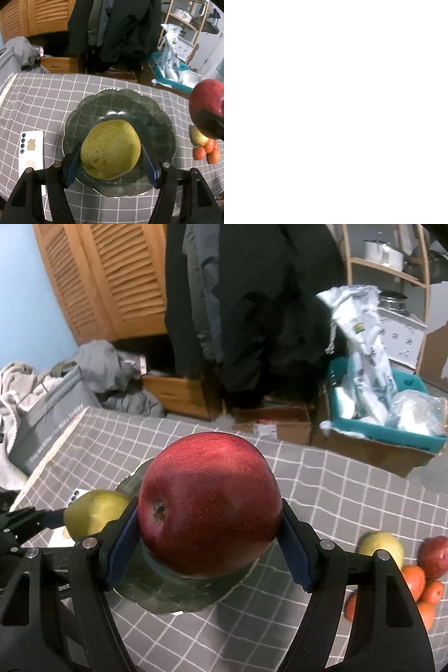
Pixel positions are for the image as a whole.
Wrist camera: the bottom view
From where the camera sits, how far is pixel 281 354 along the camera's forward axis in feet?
1.79

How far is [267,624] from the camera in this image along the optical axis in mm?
179

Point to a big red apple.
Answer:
[208,505]

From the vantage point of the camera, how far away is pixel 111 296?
58.0 cm

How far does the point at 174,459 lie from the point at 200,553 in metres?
0.04

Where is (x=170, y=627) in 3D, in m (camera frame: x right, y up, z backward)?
(-0.063, -0.232, -0.194)

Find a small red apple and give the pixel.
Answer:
(437, 556)

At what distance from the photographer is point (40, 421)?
0.40 meters

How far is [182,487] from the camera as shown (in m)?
0.08

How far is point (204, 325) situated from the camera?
491mm

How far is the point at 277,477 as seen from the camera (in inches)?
12.29

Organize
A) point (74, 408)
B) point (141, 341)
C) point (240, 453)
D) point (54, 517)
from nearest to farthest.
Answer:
point (240, 453)
point (54, 517)
point (74, 408)
point (141, 341)

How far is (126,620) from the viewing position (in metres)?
0.20

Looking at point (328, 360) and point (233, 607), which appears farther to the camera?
point (328, 360)

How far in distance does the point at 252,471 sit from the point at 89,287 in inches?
38.82

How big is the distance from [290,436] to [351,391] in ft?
0.90

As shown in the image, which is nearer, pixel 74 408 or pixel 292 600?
pixel 292 600

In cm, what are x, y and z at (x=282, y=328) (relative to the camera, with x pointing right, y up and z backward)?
(16.6, 32.4, -50.1)

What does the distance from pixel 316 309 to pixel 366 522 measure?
0.46 metres
